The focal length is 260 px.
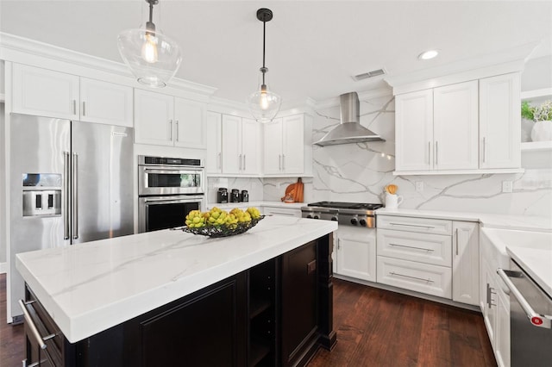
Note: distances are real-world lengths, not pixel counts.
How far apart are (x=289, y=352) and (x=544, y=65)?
363 centimetres

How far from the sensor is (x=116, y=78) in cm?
275

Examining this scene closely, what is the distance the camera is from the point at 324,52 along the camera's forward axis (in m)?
2.52

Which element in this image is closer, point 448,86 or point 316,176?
point 448,86

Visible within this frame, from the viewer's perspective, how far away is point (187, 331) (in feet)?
3.41

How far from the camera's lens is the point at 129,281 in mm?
872

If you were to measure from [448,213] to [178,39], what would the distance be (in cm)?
325

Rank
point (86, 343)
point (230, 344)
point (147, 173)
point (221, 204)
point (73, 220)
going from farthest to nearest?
point (221, 204) → point (147, 173) → point (73, 220) → point (230, 344) → point (86, 343)

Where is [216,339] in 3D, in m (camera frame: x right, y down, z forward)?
(-0.27, 0.70, 1.15)

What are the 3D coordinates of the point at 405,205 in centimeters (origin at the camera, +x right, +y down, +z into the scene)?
(171, 29, 337)

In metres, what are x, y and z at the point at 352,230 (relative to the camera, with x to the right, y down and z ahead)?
(0.97, 0.59, 3.23)

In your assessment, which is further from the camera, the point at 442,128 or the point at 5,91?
the point at 442,128

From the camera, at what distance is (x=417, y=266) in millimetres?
2787

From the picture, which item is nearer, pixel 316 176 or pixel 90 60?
pixel 90 60

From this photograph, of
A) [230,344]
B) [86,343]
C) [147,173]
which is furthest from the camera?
[147,173]

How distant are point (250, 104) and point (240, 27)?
2.19 ft

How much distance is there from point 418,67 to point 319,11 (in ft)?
5.06

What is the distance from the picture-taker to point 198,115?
11.4ft

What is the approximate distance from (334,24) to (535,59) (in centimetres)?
228

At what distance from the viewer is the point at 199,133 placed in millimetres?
3467

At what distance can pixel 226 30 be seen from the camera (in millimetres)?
2150

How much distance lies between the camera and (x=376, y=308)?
8.61 ft

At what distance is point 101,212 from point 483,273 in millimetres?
3596
